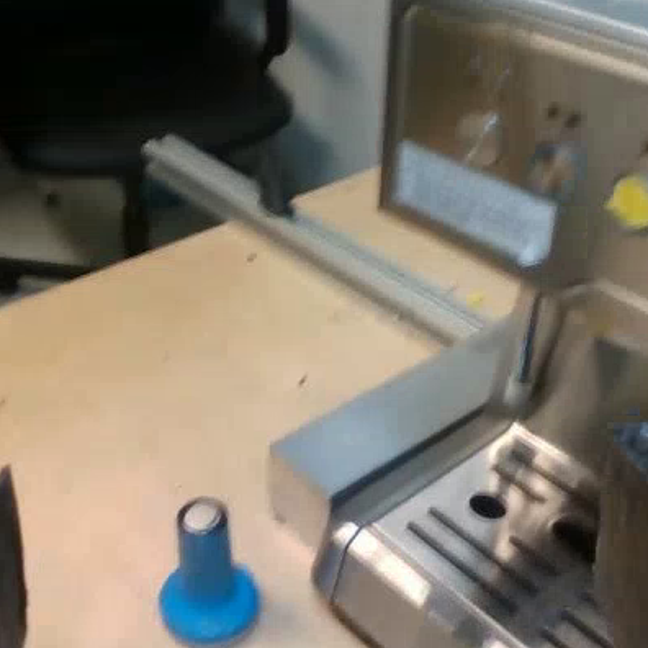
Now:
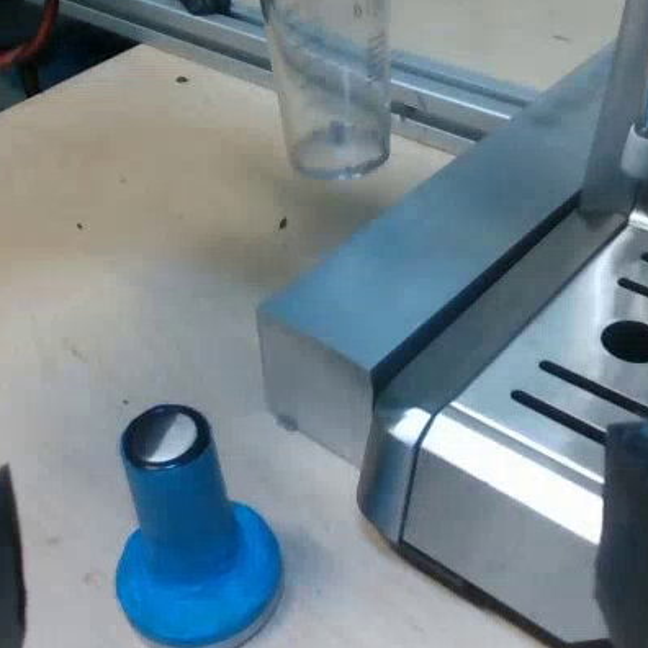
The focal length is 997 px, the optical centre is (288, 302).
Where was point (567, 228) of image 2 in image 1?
[474, 425]
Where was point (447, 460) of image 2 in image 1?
[363, 558]
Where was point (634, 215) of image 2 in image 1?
[514, 424]
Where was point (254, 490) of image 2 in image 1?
[250, 559]
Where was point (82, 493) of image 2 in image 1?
[144, 543]
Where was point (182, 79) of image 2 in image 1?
[251, 258]
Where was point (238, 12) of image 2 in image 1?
[299, 217]
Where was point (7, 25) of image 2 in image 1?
[121, 152]
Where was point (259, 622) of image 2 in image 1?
[239, 637]
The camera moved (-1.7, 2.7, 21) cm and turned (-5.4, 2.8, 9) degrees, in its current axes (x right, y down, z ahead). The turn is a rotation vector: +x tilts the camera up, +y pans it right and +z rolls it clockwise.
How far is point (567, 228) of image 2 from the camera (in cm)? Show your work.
In image 1: (474, 425)
Lens distortion: small
Corrected for the turn = (474, 425) rotated by (5.4, -2.8, -9) degrees = (433, 304)
Parallax in x = 433 - 567 = -134 px
Pixels from centre = 433 - 288 = 145 px
Depth = (focal length * move right - pixels from centre * move ahead) / parallax = (997 * (-1.7) - 145 * 21) / (-134) = (-1694.9 - 3045) / (-134) = -4739.9 / (-134) = 35.4 cm
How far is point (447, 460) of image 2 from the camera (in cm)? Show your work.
In image 1: (363, 558)
Lens distortion: small
Corrected for the turn = (363, 558) rotated by (5.4, -2.8, -9) degrees = (344, 449)
Parallax in x = 344 - 447 = -103 px
Pixels from centre = 344 - 288 = 56 px
Depth = (focal length * move right - pixels from centre * move ahead) / parallax = (997 * (-1.7) - 56 * 21) / (-103) = (-1694.9 - 1176) / (-103) = -2870.9 / (-103) = 27.9 cm
